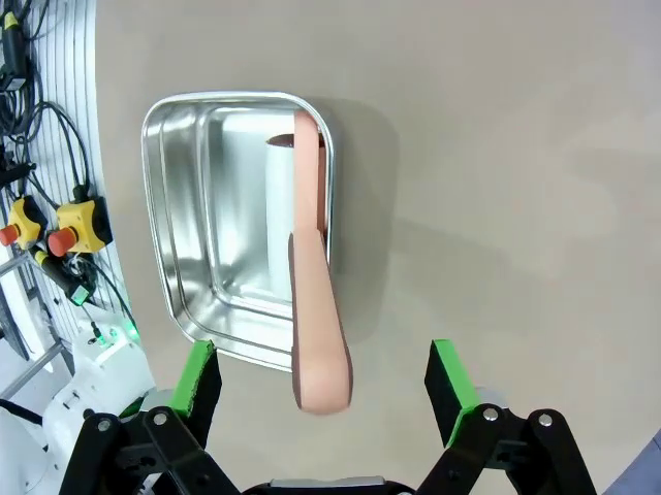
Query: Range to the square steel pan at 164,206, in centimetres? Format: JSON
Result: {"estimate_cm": 24.2}
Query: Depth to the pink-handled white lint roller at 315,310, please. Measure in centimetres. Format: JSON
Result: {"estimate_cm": 13.5}
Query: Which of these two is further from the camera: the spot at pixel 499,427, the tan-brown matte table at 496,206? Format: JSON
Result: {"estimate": "tan-brown matte table at 496,206"}
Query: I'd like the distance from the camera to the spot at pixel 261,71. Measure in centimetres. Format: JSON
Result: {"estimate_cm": 22.8}
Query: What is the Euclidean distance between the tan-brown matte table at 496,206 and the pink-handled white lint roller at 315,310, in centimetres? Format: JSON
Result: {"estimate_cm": 14.9}
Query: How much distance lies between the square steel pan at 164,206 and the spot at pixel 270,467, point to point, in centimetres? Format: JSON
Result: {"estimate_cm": 36.9}
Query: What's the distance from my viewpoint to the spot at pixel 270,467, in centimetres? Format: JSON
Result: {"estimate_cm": 43.3}
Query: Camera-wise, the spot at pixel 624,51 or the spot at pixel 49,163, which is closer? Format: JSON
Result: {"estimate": "spot at pixel 624,51"}
